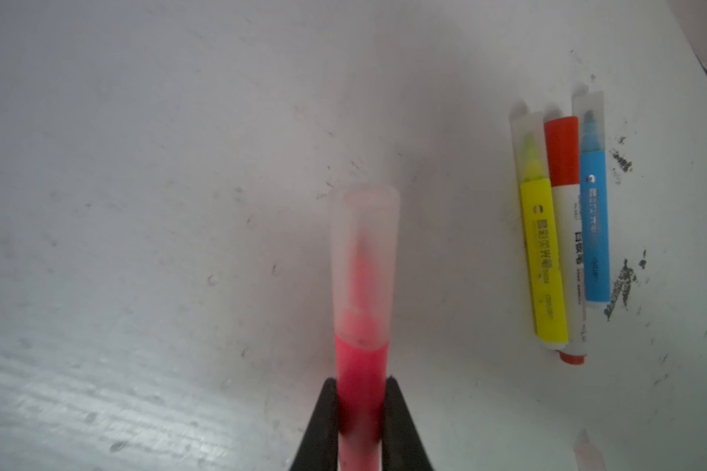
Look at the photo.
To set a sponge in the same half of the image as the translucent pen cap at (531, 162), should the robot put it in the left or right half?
right

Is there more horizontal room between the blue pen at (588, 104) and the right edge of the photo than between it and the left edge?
no

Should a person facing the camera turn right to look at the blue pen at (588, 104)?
no

